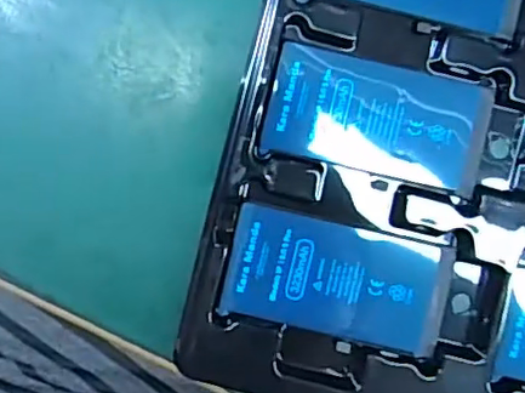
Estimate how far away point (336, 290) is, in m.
0.261
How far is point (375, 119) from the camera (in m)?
0.261
